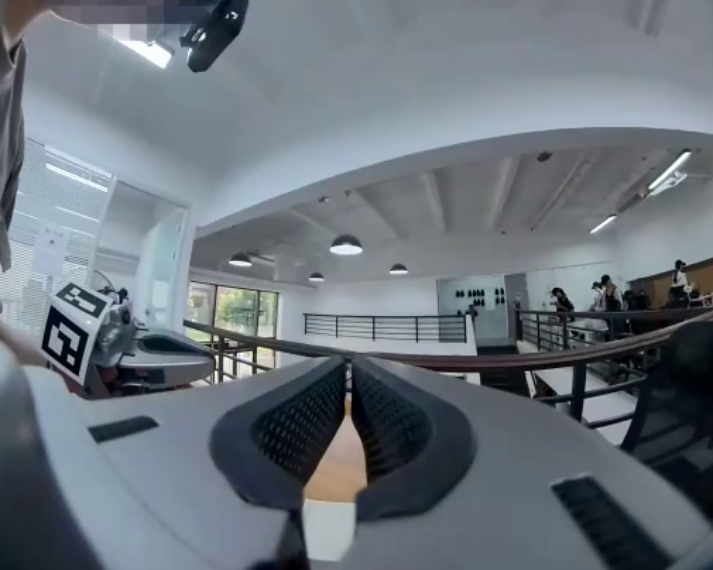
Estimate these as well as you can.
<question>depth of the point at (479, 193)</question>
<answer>3.767 m.</answer>
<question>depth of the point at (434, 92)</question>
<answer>1.047 m.</answer>
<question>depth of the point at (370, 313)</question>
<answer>6.390 m.</answer>
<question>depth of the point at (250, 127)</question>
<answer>1.994 m.</answer>
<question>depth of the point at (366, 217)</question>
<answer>4.722 m.</answer>
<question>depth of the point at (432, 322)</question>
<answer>5.716 m.</answer>
